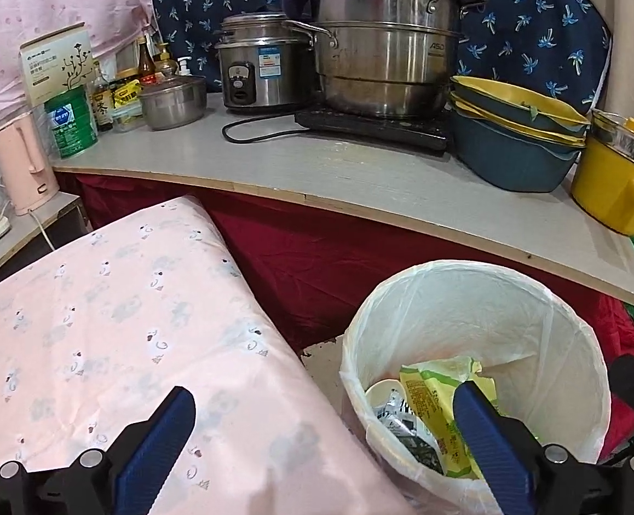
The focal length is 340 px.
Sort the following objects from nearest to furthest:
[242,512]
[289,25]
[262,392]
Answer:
1. [242,512]
2. [262,392]
3. [289,25]

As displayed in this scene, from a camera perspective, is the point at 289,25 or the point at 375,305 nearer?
the point at 375,305

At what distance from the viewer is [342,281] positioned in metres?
0.626

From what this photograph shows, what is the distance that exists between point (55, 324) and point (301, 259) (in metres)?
0.440

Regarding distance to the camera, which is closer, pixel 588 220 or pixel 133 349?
pixel 133 349

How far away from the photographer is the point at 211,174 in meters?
0.481

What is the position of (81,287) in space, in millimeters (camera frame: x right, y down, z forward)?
(-289, 29, 340)

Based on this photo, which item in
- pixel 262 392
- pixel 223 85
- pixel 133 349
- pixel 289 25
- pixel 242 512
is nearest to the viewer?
pixel 242 512

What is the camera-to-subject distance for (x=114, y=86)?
2.814 feet

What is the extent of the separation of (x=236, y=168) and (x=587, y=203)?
0.557 meters

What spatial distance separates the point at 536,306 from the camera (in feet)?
0.978

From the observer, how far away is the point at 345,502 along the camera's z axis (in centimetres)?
16.7

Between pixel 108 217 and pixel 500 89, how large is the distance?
3.005 ft

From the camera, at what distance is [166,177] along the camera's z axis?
1.678 feet

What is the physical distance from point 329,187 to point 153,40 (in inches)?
45.64

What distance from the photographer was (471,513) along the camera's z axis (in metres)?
0.143

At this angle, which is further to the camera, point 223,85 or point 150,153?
point 223,85

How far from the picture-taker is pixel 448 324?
365mm

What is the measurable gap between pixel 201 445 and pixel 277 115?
69.4cm

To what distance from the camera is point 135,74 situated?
0.867 meters

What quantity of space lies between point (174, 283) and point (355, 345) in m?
0.202

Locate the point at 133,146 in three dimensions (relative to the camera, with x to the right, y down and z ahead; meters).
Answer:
(-0.417, -0.262, 0.664)

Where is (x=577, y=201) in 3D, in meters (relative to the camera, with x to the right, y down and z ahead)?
(0.424, -0.104, 0.425)
